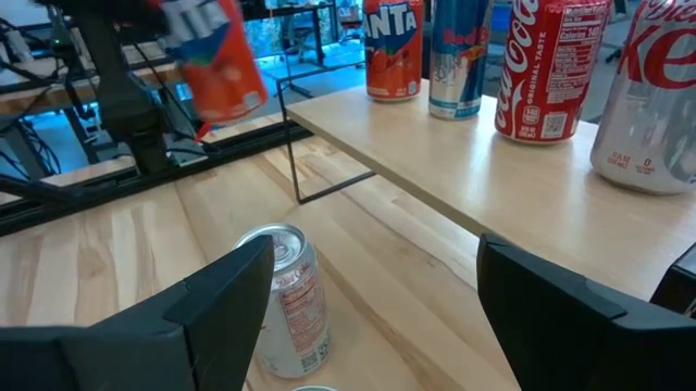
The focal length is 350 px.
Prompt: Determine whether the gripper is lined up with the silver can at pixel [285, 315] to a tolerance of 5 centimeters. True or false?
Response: false

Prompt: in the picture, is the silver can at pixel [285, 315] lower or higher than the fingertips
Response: lower

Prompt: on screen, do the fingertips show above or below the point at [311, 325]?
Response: above

